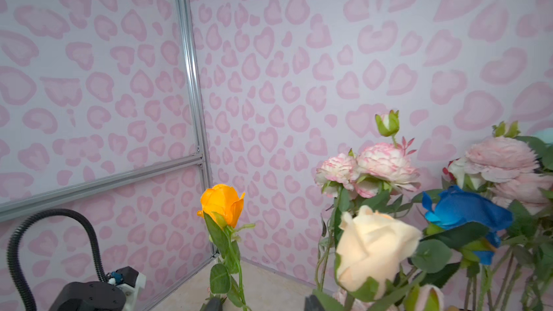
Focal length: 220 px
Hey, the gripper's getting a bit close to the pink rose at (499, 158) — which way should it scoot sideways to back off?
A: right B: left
B

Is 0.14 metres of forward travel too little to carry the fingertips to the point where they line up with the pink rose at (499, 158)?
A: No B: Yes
B

